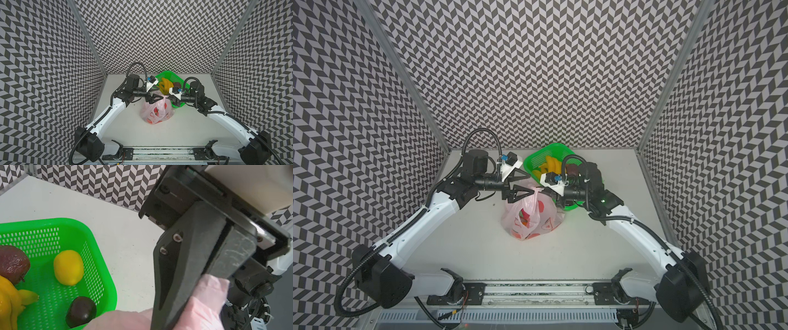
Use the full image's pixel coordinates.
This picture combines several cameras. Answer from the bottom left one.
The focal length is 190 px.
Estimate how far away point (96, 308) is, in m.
0.383
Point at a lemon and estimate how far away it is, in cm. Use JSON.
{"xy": [68, 267], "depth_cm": 41.6}
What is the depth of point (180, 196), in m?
0.126
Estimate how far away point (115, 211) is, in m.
0.673
